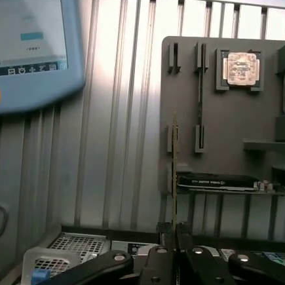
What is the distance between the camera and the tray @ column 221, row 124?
Approx. 13.9 inches
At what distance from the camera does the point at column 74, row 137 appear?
Approx. 14.3 inches
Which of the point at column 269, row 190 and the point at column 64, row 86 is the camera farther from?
The point at column 64, row 86
